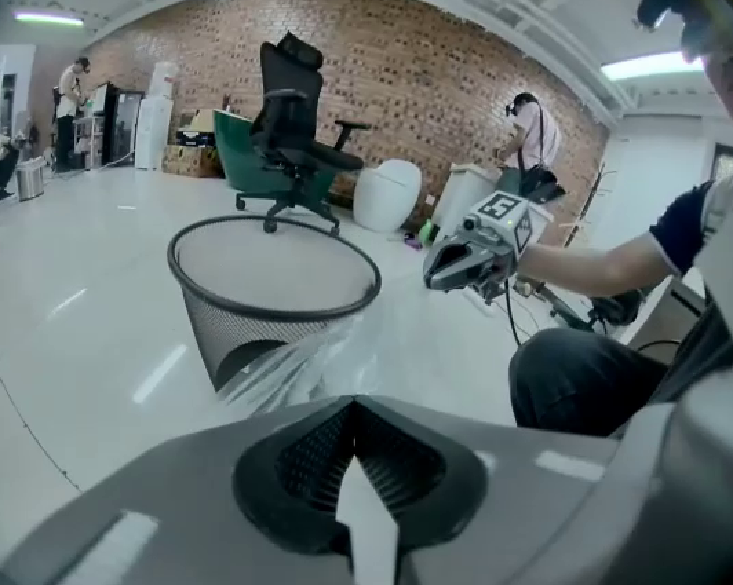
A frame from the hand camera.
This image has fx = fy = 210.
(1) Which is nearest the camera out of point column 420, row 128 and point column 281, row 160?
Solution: Point column 281, row 160 is the nearer one.
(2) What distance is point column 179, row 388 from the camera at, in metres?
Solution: It's 0.26 m away.
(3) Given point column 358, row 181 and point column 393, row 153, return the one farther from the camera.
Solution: Point column 393, row 153 is deeper.
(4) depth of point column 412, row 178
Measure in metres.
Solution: Roughly 1.61 m.
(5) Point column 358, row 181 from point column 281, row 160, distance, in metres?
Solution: I get 0.65 m.
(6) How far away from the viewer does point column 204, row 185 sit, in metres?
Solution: Somewhere near 1.40 m.
